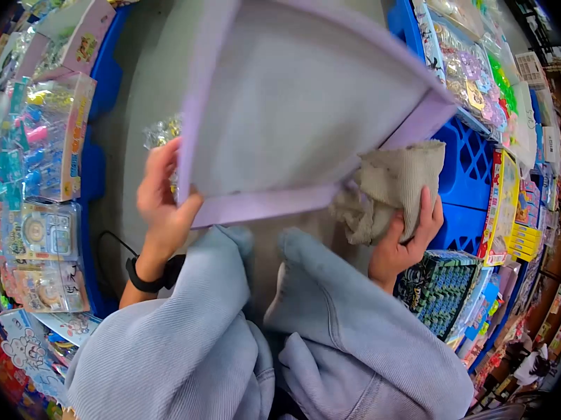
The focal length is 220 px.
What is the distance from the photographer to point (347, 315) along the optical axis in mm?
208

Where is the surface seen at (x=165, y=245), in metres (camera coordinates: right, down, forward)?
(-0.128, 0.041, 0.215)

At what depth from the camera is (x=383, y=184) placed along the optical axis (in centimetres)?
22.5

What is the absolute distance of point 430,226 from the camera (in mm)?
195

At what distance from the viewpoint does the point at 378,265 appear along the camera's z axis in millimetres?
238

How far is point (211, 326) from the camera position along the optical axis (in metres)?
0.119

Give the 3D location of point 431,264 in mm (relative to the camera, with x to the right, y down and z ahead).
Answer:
(252, 93, 289)

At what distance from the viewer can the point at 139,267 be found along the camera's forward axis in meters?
0.236

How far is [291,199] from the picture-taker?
13.99 inches

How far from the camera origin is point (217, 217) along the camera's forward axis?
287mm

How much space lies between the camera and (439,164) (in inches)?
7.11

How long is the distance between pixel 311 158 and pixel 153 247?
23.5cm

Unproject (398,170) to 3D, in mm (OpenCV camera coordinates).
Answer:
(122, -41, 197)
